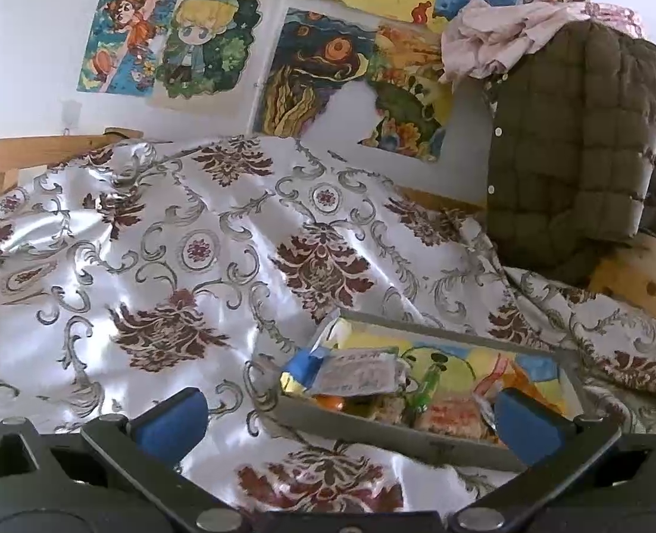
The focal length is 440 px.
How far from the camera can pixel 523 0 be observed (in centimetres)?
112.1

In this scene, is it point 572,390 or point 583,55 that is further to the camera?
point 583,55

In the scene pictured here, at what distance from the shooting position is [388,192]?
91.8 centimetres

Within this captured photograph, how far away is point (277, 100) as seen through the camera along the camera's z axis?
3.843 feet

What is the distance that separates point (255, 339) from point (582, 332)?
0.48 meters

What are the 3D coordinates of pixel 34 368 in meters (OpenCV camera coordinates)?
(-0.265, 0.088, 0.328)

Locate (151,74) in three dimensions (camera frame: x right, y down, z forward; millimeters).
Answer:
(-507, -548, 1117)

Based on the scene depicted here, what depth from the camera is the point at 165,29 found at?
1085 mm

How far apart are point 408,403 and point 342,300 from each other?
25.8 cm

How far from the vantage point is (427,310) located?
2.346 ft

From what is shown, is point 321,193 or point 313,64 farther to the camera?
point 313,64

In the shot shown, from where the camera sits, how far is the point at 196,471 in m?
0.32

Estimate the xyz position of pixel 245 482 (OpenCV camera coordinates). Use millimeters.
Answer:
(-67, 169, 318)

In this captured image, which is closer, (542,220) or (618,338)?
(618,338)

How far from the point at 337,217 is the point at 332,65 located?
1.939ft

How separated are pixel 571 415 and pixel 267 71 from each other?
1.10 m

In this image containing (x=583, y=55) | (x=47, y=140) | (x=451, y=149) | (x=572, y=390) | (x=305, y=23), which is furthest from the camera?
(x=451, y=149)

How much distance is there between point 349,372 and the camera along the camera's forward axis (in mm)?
496

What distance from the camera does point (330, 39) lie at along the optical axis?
113.4 centimetres

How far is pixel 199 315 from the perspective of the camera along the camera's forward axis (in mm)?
581

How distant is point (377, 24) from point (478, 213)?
0.61m

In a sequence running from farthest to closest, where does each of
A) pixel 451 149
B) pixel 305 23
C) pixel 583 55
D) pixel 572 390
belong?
pixel 451 149
pixel 305 23
pixel 583 55
pixel 572 390

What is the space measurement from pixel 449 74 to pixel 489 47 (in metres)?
0.14
